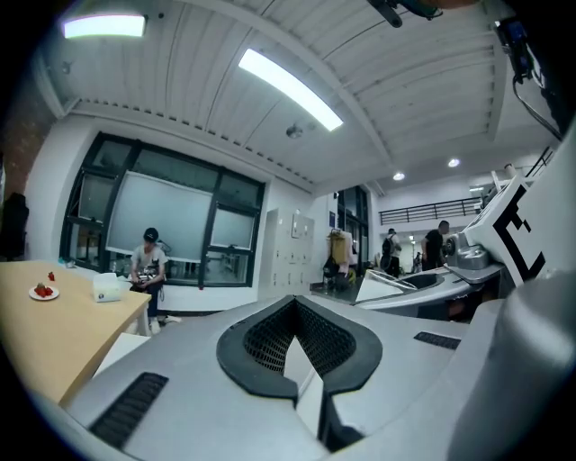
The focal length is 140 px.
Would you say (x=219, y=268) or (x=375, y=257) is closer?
(x=219, y=268)

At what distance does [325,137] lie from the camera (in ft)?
5.808

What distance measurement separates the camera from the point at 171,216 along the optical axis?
1.696 meters

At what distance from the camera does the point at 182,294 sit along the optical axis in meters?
1.523

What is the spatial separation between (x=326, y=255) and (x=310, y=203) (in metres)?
1.392

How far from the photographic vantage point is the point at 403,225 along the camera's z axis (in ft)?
18.463

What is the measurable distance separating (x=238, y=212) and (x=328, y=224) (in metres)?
2.341

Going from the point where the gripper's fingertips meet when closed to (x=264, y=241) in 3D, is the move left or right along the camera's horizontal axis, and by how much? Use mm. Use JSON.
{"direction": "left", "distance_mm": 469}

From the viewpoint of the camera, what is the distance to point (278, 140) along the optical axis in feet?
6.297

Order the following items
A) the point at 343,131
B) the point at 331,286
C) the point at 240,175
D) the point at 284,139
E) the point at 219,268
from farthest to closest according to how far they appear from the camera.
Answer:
the point at 331,286 > the point at 240,175 > the point at 219,268 > the point at 284,139 > the point at 343,131

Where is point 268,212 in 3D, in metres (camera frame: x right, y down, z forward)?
(-0.396, -0.290, 2.356)

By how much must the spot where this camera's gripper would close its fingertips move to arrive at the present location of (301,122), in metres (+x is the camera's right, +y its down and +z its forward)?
(0.137, -1.505, 1.462)

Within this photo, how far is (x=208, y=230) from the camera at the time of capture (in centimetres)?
203.5

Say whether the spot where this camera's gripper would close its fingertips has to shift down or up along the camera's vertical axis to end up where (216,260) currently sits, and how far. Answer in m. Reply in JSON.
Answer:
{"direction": "down", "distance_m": 0.478}

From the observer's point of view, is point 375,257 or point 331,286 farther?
point 375,257

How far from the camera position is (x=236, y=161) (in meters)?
2.102

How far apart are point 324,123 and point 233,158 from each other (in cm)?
158.1

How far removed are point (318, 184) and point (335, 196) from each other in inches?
41.75

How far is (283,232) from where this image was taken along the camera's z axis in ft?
7.088

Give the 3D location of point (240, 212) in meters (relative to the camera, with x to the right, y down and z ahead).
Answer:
(-0.948, -0.311, 2.457)

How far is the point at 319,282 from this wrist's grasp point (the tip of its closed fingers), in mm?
3348

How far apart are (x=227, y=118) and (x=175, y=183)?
1303 mm

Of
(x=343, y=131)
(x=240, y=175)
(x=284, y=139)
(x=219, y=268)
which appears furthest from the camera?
(x=240, y=175)

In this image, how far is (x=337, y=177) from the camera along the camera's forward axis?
2.746m

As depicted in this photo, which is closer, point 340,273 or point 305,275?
point 305,275

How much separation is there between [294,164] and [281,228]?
133.3 centimetres

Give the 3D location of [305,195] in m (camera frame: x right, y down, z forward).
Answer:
(0.339, -0.799, 3.160)
